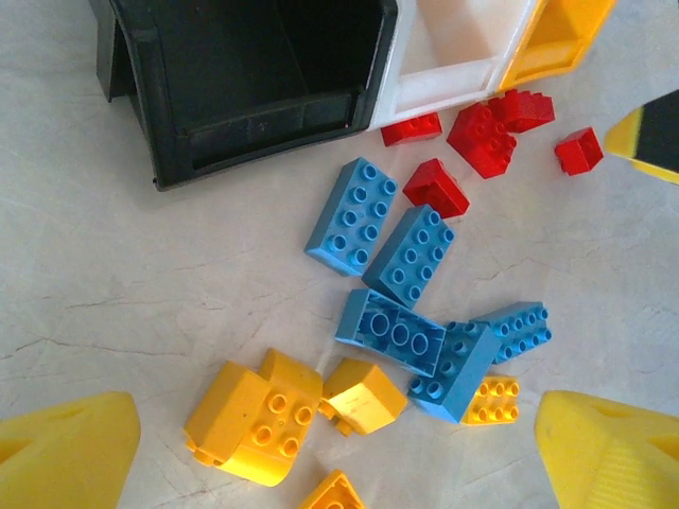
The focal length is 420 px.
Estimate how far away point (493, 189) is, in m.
0.333
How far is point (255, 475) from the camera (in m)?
0.201
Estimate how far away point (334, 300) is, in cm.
25.0
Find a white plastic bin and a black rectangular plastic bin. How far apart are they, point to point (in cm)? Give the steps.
White plastic bin: pixel (453, 47), depth ≈ 29.7 cm
Black rectangular plastic bin: pixel (234, 82), depth ≈ 22.8 cm
Difference in the image plane ≈ 15.1 cm
Depth difference = 29.7 − 22.8 = 6.9 cm
Distance = √(difference in the image plane² + depth difference²) = √(15.1² + 6.9²) = 16.6 cm
